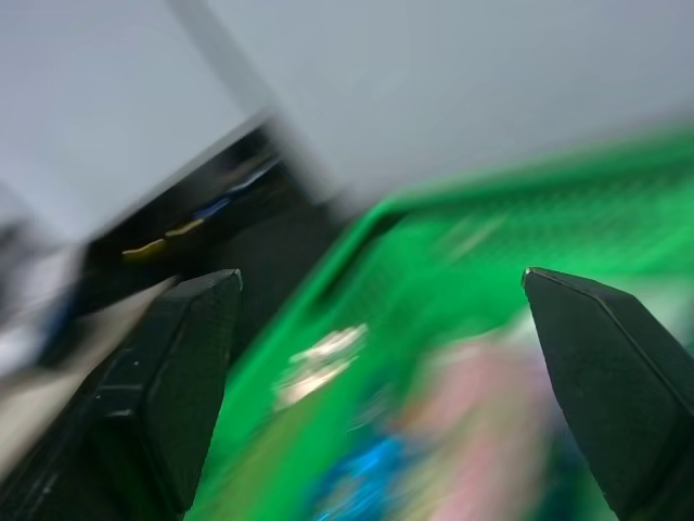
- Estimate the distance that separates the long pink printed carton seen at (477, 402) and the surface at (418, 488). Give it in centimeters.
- About 6.0 centimeters, straight-line.
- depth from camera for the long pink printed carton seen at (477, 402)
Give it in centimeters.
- It's 25.3 centimeters away.
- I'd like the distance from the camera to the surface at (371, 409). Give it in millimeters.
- About 308 millimeters.
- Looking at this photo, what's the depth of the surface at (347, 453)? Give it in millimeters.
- Depth: 290 millimeters.
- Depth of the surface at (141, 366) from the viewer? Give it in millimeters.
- I'd estimate 64 millimeters.
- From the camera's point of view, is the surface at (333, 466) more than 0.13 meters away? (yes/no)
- Yes.
